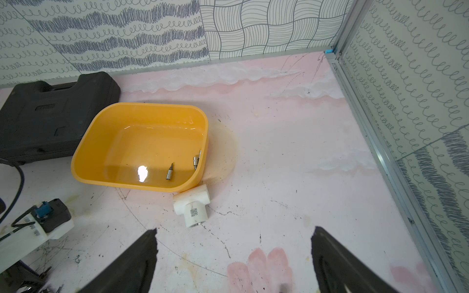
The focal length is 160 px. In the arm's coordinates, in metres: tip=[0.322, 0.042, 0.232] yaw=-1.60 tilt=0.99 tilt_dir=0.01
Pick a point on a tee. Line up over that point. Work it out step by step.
Tee: pixel (193, 205)
Going straight down, the gripper lands at: (240, 242)
Offset right in the image ~ -0.078 m
Offset up in the image ~ 0.050 m
Image right, in the arm's axes = (cos(yaw), sin(yaw)) = (cos(-1.60), sin(-1.60)) = (-0.029, -1.000)
Image up, in the arm's axes = (-sin(yaw), cos(yaw)) = (1.000, -0.029)
Move = offset right * image right + offset up * image up = -0.078 * (-0.029, -1.000) + 0.050 * (1.000, -0.029) = (0.052, 0.077) m
Goal = tip + move = (0.322, 0.042) + (0.052, 0.077) = (0.374, 0.119) m
Distance to move = sqrt(0.052**2 + 0.077**2) = 0.093 m
Lined up before the move (within 0.02 m)? 0.093 >= 0.02, so no
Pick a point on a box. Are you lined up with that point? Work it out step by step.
Box: pixel (142, 141)
Going straight down, the gripper lands at: (240, 242)
Offset right in the image ~ -0.224 m
Offset up in the image ~ 0.186 m
Image right, in the arm's axes = (cos(yaw), sin(yaw)) = (cos(-1.60), sin(-1.60)) = (-0.029, -1.000)
Image up, in the arm's axes = (-sin(yaw), cos(yaw)) = (1.000, -0.029)
Move = offset right * image right + offset up * image up = -0.224 * (-0.029, -1.000) + 0.186 * (1.000, -0.029) = (0.192, 0.219) m
Goal = tip + move = (0.322, 0.042) + (0.192, 0.219) = (0.514, 0.261) m
Distance to move = sqrt(0.192**2 + 0.219**2) = 0.291 m
Lined up (within 0.02 m)? 0.291 >= 0.02, so no
